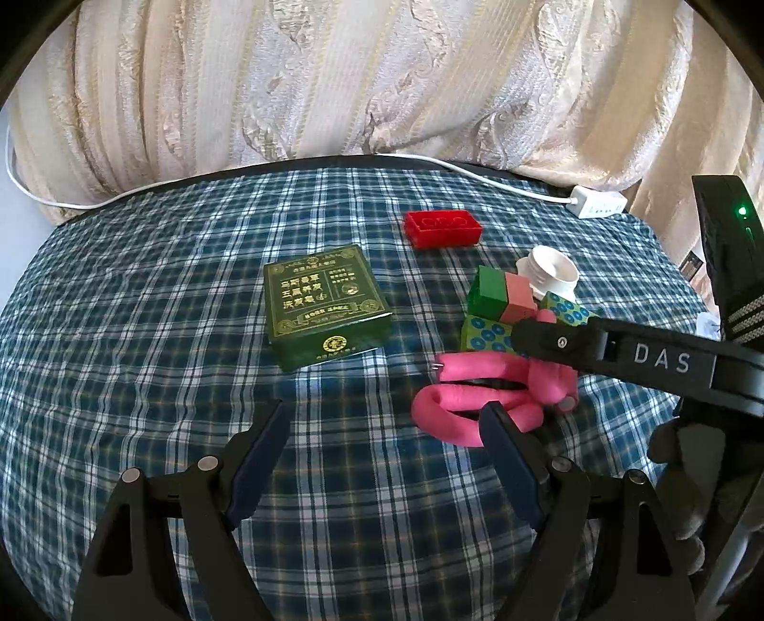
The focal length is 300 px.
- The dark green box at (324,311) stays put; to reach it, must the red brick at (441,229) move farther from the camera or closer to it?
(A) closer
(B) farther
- A
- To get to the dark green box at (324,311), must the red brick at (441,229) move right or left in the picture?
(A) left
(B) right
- A
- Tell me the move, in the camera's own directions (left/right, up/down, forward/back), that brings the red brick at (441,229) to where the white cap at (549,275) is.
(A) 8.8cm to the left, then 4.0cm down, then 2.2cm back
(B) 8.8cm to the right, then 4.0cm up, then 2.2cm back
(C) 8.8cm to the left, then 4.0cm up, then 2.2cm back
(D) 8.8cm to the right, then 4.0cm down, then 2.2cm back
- D
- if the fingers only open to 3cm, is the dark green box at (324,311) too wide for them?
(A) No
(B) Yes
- B
